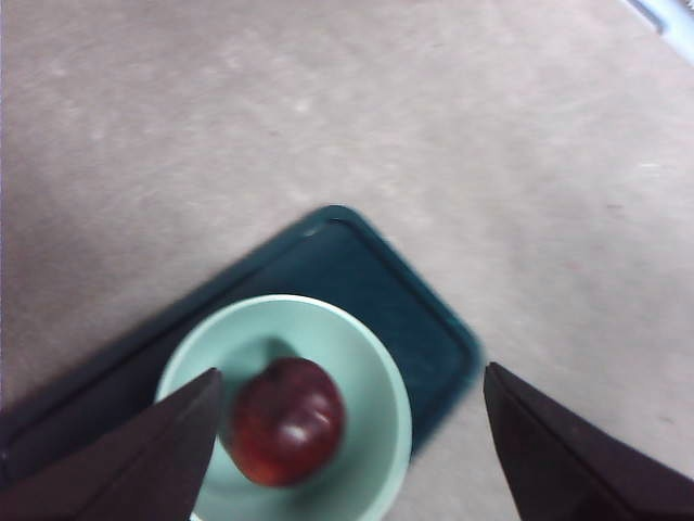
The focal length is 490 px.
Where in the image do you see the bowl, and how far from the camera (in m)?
(373, 368), 0.276 m

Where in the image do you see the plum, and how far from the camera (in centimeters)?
[288,421], 25.1 centimeters

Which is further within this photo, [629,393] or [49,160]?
[629,393]

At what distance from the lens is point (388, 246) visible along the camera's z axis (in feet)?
1.191

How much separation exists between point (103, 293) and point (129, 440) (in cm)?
23.1

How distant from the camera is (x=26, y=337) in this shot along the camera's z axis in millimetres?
268

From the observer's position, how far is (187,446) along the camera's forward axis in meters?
0.101

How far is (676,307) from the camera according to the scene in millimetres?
438

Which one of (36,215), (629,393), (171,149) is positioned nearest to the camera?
(36,215)

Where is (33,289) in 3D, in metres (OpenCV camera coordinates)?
(-0.182, 0.016, 0.280)

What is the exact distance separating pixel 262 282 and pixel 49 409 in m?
0.134

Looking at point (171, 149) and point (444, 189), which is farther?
point (444, 189)

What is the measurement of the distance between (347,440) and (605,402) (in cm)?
20.8

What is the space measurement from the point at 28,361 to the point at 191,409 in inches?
8.44

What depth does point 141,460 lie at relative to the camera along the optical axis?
0.084 meters

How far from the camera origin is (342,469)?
0.900 feet

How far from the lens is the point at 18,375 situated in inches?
10.18

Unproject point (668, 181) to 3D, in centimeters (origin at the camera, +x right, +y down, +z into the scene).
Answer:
(33.0, -8.4, 52.2)

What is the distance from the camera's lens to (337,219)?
362mm
